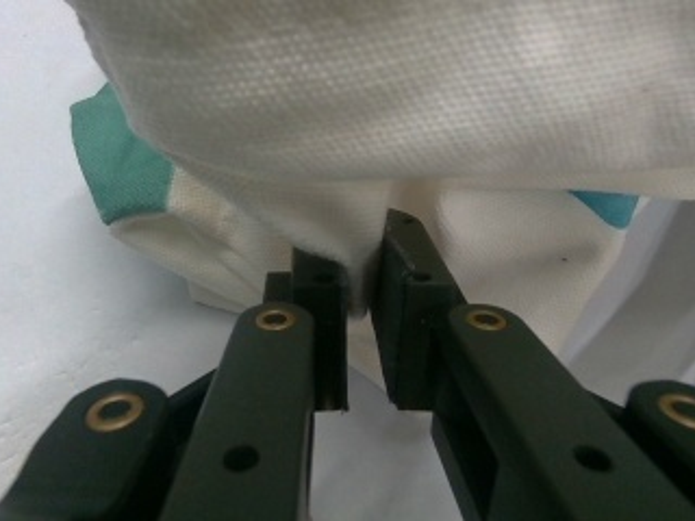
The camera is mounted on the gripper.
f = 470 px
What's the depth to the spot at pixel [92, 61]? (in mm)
about 181 mm

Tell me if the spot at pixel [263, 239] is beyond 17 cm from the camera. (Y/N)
N

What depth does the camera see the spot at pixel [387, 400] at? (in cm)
about 13.4 cm

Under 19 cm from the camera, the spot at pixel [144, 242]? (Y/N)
Y

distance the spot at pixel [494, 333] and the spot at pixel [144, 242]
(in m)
about 0.088 m

